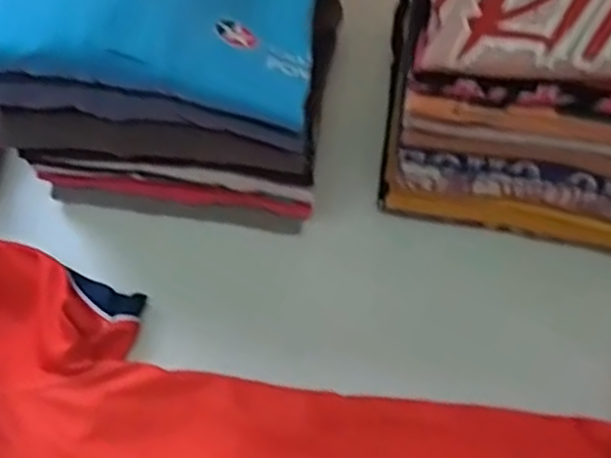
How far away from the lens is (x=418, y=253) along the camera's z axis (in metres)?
0.578

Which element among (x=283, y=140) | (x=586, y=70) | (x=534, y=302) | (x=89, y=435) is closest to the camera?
(x=586, y=70)

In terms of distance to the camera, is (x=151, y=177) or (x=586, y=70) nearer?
(x=586, y=70)

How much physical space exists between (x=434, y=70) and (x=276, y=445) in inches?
10.80

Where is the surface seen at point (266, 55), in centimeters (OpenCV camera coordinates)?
(-2.4, -10.1, 42.4)

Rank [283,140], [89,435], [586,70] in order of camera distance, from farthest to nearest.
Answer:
[89,435], [283,140], [586,70]

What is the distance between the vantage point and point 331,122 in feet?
2.027

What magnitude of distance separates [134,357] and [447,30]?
319 millimetres

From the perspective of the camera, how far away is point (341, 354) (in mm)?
563

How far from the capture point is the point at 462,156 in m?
0.465

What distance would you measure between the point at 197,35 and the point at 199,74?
0.99 inches

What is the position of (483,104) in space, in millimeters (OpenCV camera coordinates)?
(100, -70, 419)

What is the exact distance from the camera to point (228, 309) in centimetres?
55.3

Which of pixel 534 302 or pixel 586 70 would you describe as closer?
pixel 586 70

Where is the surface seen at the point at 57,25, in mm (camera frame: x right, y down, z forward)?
(-137, -111, 389)

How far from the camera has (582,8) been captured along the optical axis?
0.380 meters

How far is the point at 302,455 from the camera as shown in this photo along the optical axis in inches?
19.47

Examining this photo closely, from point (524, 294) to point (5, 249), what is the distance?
39.8 centimetres

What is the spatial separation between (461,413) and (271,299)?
16.7 cm

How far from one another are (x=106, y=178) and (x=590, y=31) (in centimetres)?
32.7

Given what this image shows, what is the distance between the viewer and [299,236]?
0.574 meters

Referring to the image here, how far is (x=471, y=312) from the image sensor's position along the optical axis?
22.26 inches

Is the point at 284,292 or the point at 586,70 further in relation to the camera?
the point at 284,292
